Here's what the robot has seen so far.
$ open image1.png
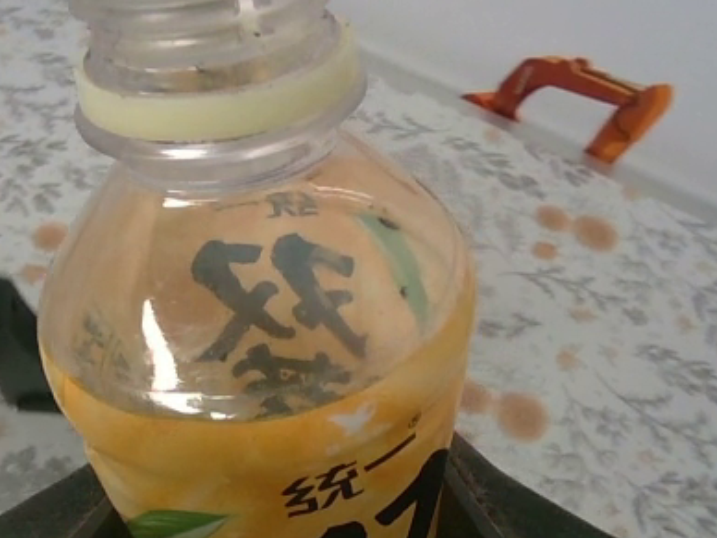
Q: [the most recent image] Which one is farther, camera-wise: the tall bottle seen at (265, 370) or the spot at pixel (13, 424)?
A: It's the spot at pixel (13, 424).
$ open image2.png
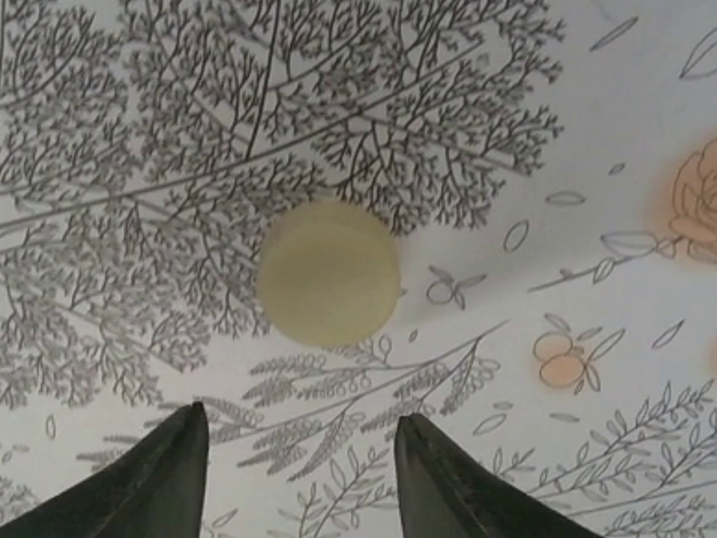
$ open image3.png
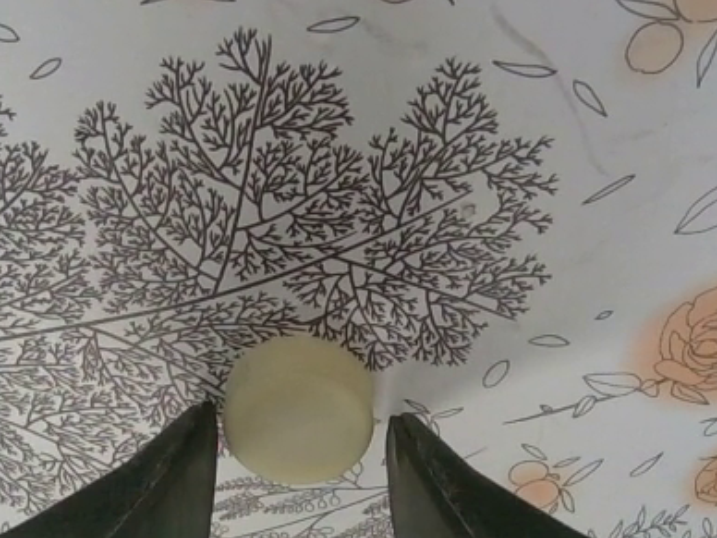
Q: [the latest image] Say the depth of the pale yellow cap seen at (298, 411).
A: The pale yellow cap seen at (298, 411) sits about 136 millimetres away.
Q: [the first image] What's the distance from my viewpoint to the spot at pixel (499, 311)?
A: About 608 millimetres.
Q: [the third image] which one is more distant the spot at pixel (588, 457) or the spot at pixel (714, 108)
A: The spot at pixel (588, 457).
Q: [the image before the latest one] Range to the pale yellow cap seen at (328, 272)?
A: Somewhere near 147 millimetres.
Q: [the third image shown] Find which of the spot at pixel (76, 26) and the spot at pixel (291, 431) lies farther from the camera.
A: My answer is the spot at pixel (291, 431).
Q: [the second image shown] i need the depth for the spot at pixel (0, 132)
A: Roughly 144 millimetres from the viewpoint.
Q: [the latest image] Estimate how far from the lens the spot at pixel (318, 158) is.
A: Roughly 124 millimetres from the viewpoint.
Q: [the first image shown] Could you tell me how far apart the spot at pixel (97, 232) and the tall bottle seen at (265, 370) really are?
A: My estimate is 27 millimetres.
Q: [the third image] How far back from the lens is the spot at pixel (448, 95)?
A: Somewhere near 120 millimetres.
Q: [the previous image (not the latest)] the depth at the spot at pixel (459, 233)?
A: It's roughly 157 millimetres from the lens.
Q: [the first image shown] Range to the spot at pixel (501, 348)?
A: Depth: 588 millimetres.
